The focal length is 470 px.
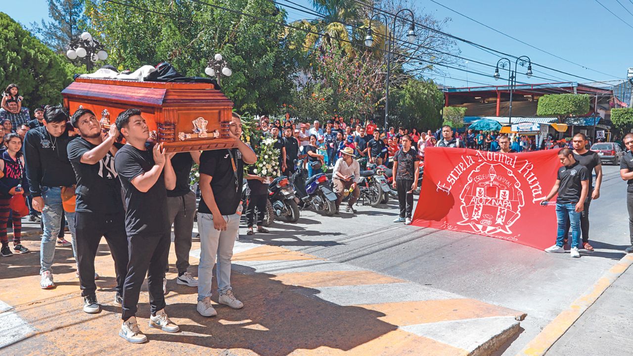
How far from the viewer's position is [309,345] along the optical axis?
416cm

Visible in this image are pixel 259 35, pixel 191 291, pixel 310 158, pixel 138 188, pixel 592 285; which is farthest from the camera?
pixel 259 35

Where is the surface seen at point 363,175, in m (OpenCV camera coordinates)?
(1.22, -0.07, 12.33)

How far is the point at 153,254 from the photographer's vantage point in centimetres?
414

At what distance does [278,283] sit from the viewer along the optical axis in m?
5.80

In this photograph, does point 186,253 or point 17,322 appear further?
point 186,253

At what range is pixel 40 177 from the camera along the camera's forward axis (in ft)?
17.2

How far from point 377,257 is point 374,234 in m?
1.70

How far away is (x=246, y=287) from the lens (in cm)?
557

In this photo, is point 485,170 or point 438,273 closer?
point 438,273

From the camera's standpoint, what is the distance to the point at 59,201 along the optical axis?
17.2ft

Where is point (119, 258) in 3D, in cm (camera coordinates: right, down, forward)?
(-185, 76, 446)

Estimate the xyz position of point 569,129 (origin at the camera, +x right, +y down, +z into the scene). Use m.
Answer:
(24.88, -4.73, 46.38)

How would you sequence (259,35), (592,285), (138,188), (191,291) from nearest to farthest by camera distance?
(138,188), (191,291), (592,285), (259,35)

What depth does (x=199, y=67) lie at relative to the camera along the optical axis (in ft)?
60.6

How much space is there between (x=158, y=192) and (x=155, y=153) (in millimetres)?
347

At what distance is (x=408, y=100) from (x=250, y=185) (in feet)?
76.8

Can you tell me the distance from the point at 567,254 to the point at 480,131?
89.7 feet

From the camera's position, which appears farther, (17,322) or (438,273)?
(438,273)

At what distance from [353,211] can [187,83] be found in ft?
24.9

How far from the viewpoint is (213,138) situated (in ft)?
14.6

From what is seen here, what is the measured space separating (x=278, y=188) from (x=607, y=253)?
20.0 feet

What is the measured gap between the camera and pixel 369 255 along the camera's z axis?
756 cm
